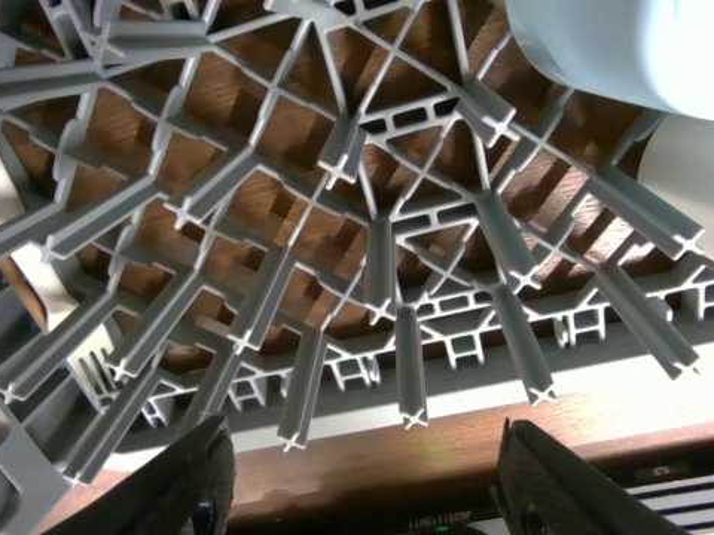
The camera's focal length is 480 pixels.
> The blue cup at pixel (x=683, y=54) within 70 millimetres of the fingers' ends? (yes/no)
No.
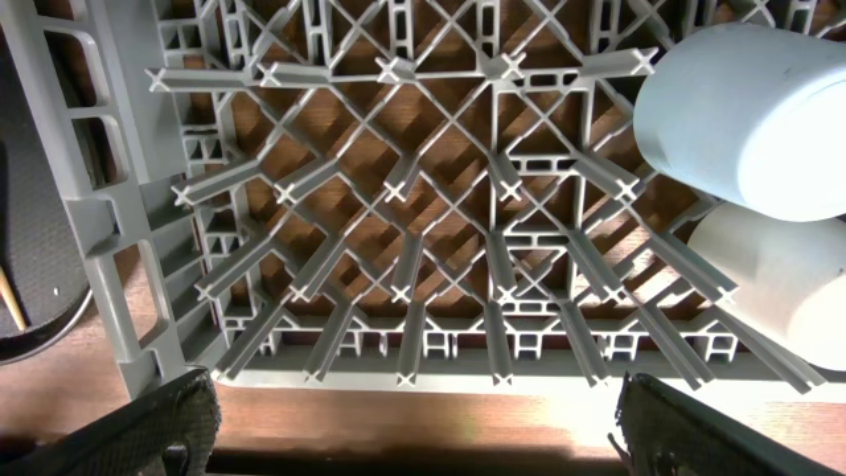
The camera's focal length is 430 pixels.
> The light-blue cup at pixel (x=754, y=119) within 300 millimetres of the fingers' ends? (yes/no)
Yes.
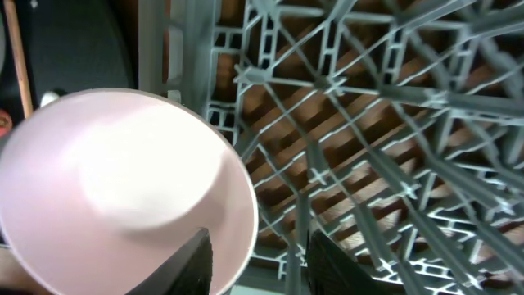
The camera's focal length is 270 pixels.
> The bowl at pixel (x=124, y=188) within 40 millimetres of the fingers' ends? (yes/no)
No.
